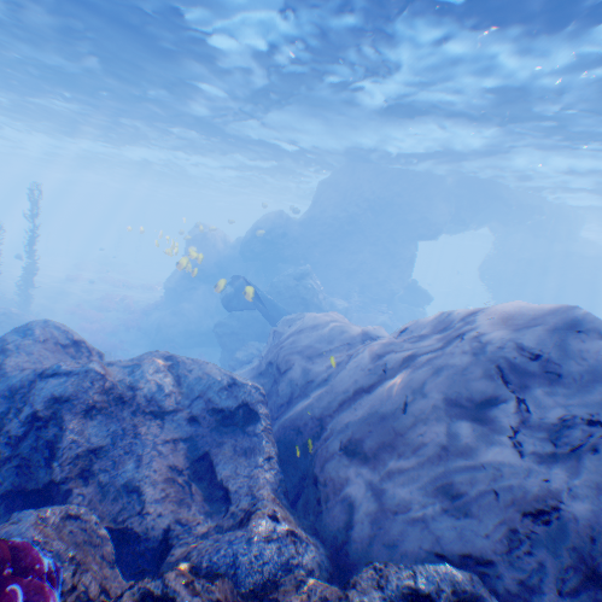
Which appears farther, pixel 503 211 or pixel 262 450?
pixel 503 211

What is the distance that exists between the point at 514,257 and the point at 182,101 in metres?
29.4

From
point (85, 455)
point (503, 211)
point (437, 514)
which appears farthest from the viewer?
point (503, 211)

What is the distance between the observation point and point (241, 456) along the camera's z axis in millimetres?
5774

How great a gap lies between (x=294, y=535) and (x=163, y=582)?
1.33 meters

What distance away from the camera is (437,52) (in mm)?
12162

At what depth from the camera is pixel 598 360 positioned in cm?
458

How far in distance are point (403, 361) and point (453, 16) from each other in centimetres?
991

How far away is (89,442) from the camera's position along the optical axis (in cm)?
494

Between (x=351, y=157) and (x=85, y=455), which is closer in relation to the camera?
(x=85, y=455)

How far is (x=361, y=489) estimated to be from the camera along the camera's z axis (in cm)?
447

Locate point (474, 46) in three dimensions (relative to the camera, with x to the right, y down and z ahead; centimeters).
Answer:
(511, -759, 1164)

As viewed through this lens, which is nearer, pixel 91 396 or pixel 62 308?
pixel 91 396

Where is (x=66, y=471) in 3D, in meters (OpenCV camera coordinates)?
(-2.86, 2.06, 4.56)

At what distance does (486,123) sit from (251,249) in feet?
50.2

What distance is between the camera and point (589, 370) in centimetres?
457

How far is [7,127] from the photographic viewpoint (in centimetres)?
3106

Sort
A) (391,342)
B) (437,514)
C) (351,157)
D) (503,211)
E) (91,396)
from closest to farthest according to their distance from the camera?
1. (437,514)
2. (91,396)
3. (391,342)
4. (351,157)
5. (503,211)

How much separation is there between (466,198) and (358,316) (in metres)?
12.3

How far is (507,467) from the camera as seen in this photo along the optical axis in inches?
154

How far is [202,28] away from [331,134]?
421 inches

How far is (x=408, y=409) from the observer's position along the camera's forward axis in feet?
16.1

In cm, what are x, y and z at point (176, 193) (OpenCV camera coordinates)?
(-2223, -1913, 6591)
